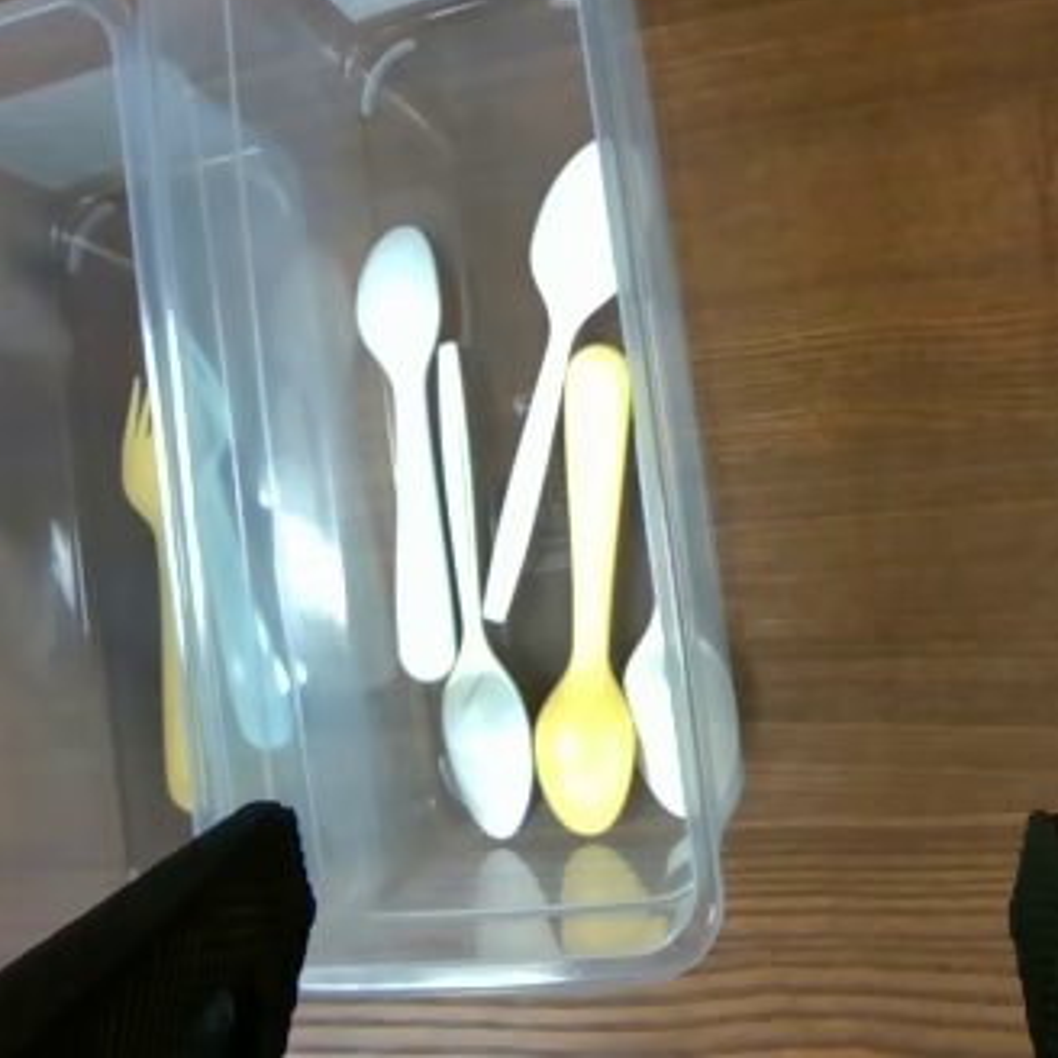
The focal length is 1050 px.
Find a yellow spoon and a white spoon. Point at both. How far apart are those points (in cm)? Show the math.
Yellow spoon: pixel (585, 740), depth ~ 33.9 cm
White spoon: pixel (398, 282), depth ~ 37.1 cm
Gap in the image plane ~ 16.9 cm
Depth gap = 37.1 - 33.9 = 3.2 cm
Distance = sqrt(gap in the image plane**2 + depth gap**2) = sqrt(16.9**2 + 3.2**2) = 17.2 cm
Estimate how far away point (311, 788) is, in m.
0.338
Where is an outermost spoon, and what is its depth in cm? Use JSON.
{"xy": [485, 704], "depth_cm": 35.3}
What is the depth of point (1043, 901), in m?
0.088
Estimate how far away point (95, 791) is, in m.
0.398
